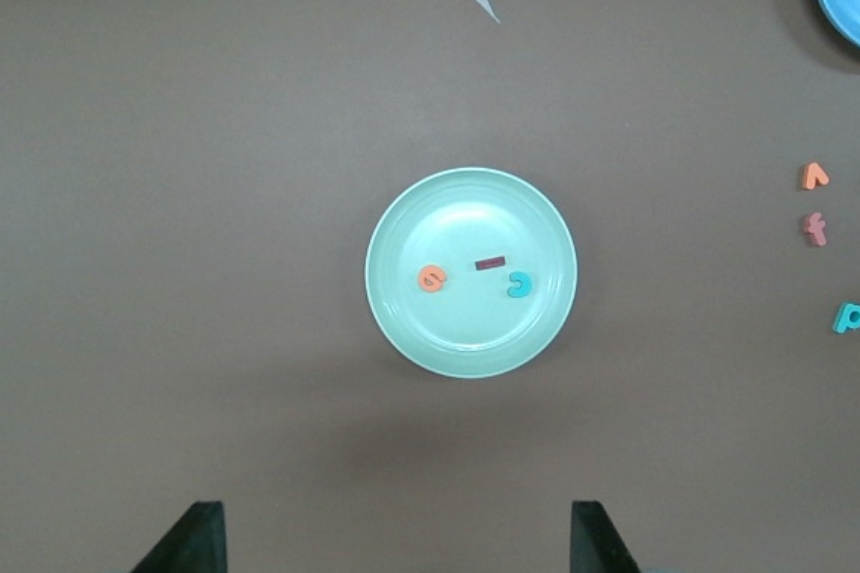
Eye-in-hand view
(1) Not the length, the width: how wide is the green plate located at <470, 316>, in millimetres?
Solution: 196 millimetres
